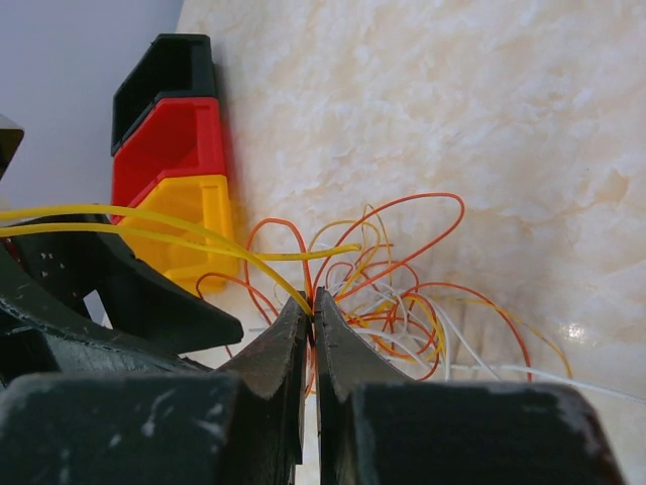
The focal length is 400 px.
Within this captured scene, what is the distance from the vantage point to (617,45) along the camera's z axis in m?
0.245

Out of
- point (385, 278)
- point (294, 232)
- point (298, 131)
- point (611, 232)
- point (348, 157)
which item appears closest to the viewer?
point (611, 232)

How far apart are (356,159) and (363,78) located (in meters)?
0.084

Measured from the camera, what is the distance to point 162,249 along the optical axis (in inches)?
20.95

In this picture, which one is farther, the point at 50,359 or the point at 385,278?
the point at 385,278

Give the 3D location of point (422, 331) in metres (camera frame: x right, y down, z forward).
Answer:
(0.073, 0.063, 0.292)

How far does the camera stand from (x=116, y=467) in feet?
0.096

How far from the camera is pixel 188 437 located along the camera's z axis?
0.100 feet

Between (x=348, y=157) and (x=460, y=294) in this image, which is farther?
(x=348, y=157)

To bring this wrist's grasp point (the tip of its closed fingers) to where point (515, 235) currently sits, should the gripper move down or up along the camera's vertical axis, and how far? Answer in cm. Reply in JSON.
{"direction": "up", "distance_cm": 2.7}

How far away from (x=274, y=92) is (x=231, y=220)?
16.5cm

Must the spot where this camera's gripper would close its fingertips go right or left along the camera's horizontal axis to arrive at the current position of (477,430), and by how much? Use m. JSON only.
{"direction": "right", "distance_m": 0.016}

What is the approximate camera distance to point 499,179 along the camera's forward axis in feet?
0.910

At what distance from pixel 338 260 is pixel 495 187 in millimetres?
144

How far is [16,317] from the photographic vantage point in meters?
0.156

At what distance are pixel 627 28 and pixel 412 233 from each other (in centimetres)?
18.6

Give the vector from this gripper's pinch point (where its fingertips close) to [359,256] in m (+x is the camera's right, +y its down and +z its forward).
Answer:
(0.035, -0.011, 0.193)

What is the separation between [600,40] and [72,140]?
718 mm

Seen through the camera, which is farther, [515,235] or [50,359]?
[515,235]

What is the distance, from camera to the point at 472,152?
0.294m

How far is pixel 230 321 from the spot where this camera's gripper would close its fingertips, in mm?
107

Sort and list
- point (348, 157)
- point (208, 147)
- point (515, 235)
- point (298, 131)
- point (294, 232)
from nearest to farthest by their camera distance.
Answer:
1. point (515, 235)
2. point (348, 157)
3. point (294, 232)
4. point (298, 131)
5. point (208, 147)

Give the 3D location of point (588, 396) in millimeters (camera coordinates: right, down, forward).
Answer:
(150, 85, 220)

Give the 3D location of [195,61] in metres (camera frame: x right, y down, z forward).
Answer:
(-0.172, -0.249, 0.530)

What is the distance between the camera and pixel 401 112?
34.4cm

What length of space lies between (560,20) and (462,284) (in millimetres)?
195

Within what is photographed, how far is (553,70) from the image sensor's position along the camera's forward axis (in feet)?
0.877
